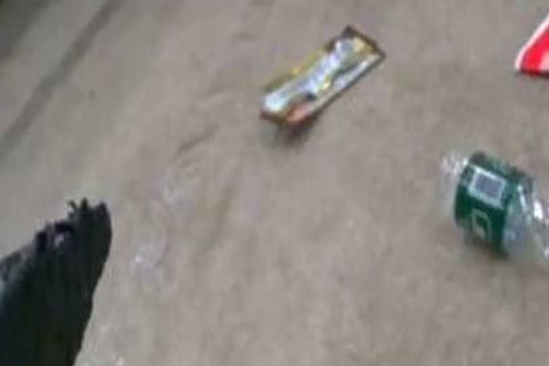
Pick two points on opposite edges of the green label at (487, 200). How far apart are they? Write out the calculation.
Physical size ≈ 4.8 cm
Endpoints: (458, 189), (508, 209)
Apparent size = sqrt((508 - 458)^2 + (209 - 189)^2) = 54 px
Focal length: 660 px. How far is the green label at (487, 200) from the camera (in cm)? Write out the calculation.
Distance from the camera = focal length * physical size / apparent size = 660 * 4.8 / 54 = 58.7 cm
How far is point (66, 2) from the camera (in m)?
1.296
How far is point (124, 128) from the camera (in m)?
0.945
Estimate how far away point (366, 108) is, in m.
0.839
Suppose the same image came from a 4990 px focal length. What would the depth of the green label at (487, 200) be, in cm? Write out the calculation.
Distance from the camera = focal length * physical size / apparent size = 4990 * 4.8 / 54 = 443.6 cm
